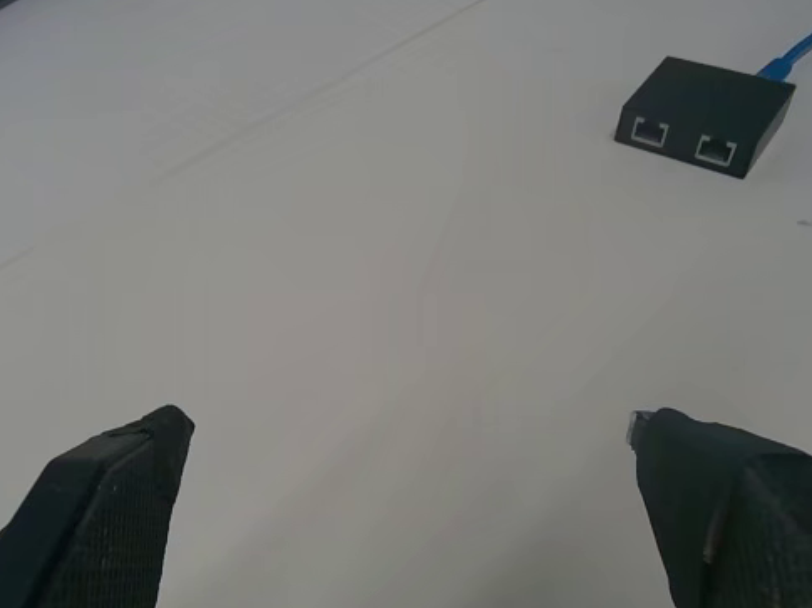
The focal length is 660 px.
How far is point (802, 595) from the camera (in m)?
0.062
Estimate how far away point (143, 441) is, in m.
0.085
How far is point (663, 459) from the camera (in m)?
0.090
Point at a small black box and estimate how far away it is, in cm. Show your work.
Location: (702, 114)
Edges: (634, 92), (774, 133)
Size in the image = √((774 - 634)² + (133 - 92)²) = 146 px
True size ≈ 5.8 cm
Distance = focal length × true size / size in the image = 660 × 5.8 / 146 = 26.2 cm
